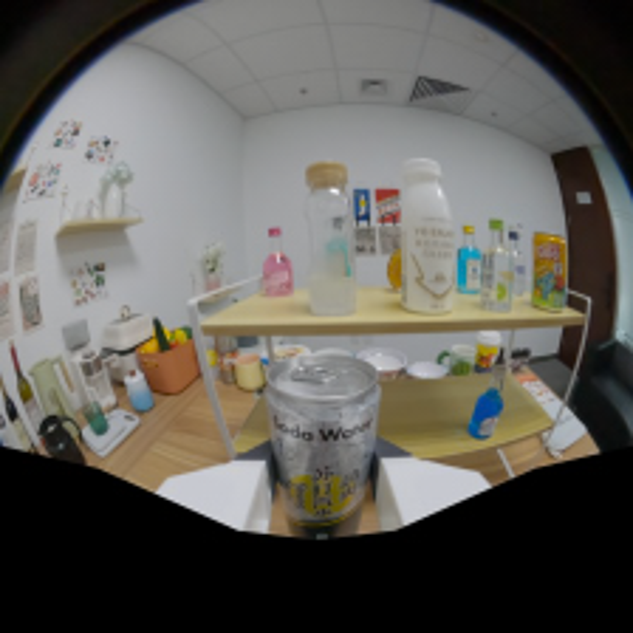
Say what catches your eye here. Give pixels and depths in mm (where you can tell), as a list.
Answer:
- clear cork-stoppered bottle (332, 241)
- silver soda water can (323, 442)
- white bottle (428, 238): 190 mm
- wooden shelf (374, 315): 221 mm

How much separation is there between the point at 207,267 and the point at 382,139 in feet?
5.72

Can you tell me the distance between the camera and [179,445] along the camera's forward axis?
45.3 cm

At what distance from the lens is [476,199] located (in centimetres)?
164.5

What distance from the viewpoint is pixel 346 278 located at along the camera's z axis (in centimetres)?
21.6

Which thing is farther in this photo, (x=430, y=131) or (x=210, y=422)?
(x=430, y=131)

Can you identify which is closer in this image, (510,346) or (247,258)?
(510,346)

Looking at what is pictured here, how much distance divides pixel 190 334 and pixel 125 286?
43.3 cm

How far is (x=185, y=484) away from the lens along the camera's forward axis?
0.07 metres

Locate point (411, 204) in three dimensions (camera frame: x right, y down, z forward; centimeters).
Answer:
(8.4, -10.1, 19.2)

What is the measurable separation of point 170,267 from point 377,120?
201.8 centimetres

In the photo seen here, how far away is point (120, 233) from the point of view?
2.407 feet

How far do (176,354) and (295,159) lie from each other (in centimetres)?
187.5

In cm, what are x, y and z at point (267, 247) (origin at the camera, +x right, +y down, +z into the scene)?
(-42.8, -61.4, 204.3)

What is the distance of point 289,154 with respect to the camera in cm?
178.4

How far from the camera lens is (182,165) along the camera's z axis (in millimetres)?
1065

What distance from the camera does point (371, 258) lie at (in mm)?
1941

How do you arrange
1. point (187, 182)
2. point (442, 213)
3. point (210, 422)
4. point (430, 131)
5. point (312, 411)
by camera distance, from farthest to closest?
point (430, 131) → point (187, 182) → point (210, 422) → point (442, 213) → point (312, 411)
